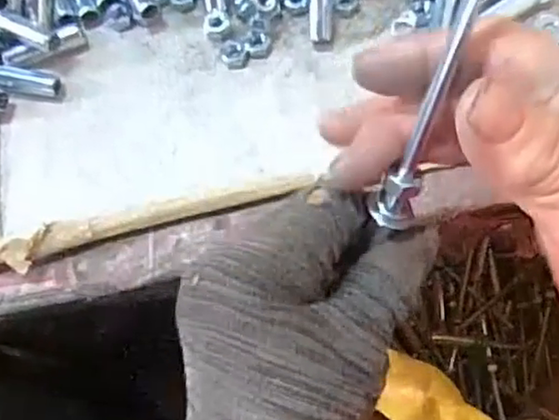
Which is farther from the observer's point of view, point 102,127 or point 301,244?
point 102,127

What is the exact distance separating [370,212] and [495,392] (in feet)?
1.346

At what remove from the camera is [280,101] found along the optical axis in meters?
0.341

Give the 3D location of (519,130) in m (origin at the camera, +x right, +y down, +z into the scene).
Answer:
(0.062, -0.021, 0.167)

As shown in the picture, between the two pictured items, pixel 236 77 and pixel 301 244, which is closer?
pixel 301 244

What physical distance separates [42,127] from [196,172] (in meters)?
0.086

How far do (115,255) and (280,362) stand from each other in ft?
0.469

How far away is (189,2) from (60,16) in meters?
0.068

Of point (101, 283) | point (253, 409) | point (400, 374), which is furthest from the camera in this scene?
point (400, 374)

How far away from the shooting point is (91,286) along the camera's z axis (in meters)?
0.324

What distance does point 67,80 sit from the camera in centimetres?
35.6

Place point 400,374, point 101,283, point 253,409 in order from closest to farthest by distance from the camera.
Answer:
1. point 253,409
2. point 101,283
3. point 400,374

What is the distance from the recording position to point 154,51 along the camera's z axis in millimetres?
359

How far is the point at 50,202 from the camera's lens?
0.334 m

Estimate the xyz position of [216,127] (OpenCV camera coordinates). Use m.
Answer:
(-0.032, -0.042, 0.342)

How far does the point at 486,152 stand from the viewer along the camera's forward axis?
0.168m

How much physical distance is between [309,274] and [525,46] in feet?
0.323

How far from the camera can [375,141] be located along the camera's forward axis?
0.724 feet

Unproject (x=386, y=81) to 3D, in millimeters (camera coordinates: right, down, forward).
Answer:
(35, -41, 209)

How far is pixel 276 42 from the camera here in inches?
13.84

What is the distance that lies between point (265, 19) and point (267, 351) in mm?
200

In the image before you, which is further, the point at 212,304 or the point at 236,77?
the point at 236,77

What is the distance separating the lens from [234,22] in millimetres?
353
